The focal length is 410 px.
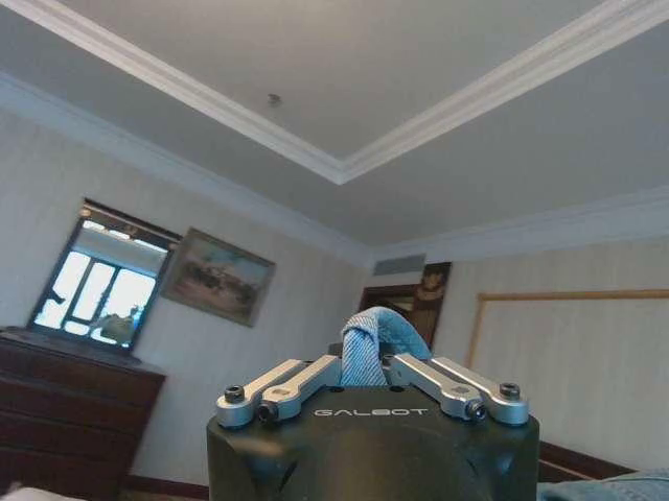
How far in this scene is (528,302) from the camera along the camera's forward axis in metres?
2.516

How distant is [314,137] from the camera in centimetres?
279.3

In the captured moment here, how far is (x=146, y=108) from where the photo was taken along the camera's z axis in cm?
278.6

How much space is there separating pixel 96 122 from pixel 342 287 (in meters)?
2.544

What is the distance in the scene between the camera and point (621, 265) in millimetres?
2126

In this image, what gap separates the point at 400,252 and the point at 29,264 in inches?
116.26

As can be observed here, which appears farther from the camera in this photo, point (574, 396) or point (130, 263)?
point (130, 263)

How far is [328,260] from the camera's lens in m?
4.103

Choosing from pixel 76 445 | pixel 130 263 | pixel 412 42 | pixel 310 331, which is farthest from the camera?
pixel 310 331

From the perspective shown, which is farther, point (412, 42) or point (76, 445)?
point (76, 445)

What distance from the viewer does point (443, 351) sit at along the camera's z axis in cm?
294.0

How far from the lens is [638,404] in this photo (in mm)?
1830

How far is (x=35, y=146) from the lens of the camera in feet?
9.820

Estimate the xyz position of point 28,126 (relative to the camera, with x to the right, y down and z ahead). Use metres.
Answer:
(-2.244, -0.947, 2.987)

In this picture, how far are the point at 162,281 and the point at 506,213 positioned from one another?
2.655 metres

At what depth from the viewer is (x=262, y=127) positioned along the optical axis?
2.771 meters

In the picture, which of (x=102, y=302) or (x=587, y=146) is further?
(x=102, y=302)

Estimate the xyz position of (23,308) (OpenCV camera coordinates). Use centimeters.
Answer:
(-219.0, 36.8, 286.5)

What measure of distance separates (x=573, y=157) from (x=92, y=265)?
3.225 metres

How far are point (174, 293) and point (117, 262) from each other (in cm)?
48.6

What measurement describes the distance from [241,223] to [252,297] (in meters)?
0.673

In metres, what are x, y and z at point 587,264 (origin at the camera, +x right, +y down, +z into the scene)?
(1.406, 0.048, 2.281)

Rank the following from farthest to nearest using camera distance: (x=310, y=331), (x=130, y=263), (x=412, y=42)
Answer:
1. (x=310, y=331)
2. (x=130, y=263)
3. (x=412, y=42)
